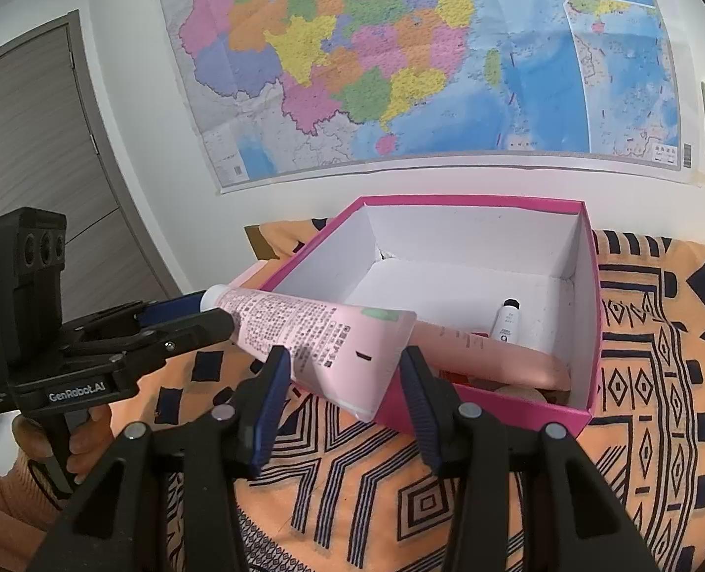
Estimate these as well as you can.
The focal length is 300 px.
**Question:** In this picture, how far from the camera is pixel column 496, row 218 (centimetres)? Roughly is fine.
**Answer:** The depth is 31 centimetres.

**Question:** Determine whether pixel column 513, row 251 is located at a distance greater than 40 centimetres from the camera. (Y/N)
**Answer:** N

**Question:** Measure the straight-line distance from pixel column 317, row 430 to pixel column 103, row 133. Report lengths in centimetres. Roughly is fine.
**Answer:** Somewhere around 147 centimetres.

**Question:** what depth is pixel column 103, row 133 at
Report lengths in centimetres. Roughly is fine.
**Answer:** 87 centimetres, roughly.

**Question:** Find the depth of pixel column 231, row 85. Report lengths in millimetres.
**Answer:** Roughly 468 millimetres.

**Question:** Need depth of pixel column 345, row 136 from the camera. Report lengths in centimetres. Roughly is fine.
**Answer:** That's 42 centimetres.

